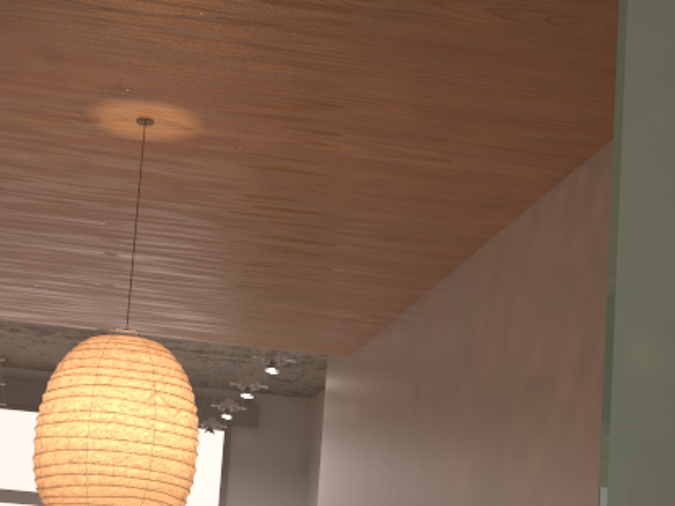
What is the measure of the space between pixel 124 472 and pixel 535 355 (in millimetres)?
1294

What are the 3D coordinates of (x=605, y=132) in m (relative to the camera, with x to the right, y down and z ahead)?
(0.66, -0.29, 3.70)

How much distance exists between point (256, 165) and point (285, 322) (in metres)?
1.90

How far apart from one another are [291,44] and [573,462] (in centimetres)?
127

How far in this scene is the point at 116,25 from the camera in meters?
3.24

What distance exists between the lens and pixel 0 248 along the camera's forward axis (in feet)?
16.6

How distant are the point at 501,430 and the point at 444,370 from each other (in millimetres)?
692

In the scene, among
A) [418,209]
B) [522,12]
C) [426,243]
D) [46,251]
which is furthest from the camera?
[46,251]

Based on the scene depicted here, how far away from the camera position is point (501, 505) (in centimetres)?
416

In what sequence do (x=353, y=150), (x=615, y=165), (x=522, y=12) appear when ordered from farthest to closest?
1. (x=353, y=150)
2. (x=522, y=12)
3. (x=615, y=165)

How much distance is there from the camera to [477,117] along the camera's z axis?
3648mm

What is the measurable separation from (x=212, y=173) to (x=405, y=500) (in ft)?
5.39

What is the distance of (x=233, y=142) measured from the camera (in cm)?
391

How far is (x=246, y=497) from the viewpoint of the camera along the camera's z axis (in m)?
10.6

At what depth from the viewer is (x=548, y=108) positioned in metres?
3.56

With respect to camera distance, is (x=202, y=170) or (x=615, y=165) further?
(x=202, y=170)

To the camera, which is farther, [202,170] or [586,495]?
[202,170]

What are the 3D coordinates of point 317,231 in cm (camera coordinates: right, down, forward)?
(-6, -6, 464)

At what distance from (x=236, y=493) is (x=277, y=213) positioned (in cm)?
644

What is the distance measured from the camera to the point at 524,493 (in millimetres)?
3985

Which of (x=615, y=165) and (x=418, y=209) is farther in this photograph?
(x=418, y=209)

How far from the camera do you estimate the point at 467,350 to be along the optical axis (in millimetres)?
4697

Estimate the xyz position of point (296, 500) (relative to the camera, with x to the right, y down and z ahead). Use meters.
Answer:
(-0.30, 1.86, 10.70)
